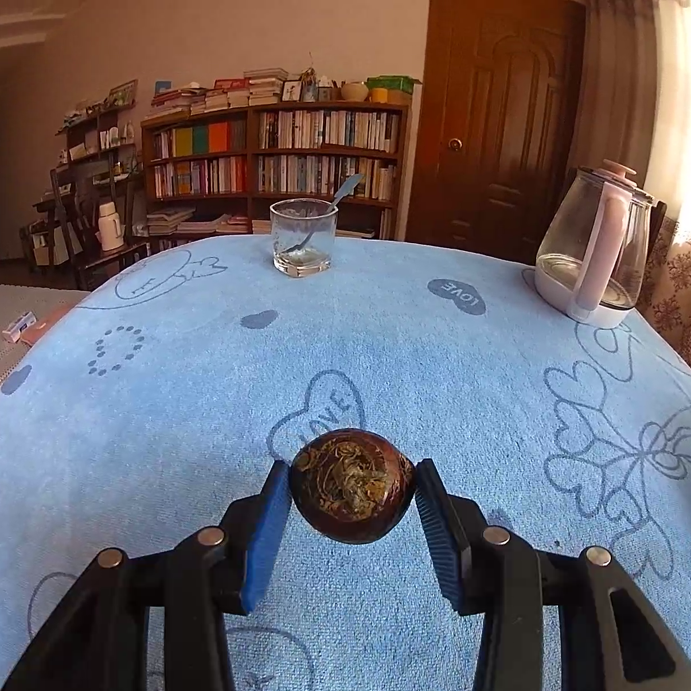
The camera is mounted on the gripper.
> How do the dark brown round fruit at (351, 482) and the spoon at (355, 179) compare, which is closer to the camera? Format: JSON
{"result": "dark brown round fruit"}
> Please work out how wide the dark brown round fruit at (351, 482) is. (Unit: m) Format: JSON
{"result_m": 0.040}
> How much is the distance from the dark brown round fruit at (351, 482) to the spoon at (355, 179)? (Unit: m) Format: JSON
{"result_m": 0.306}
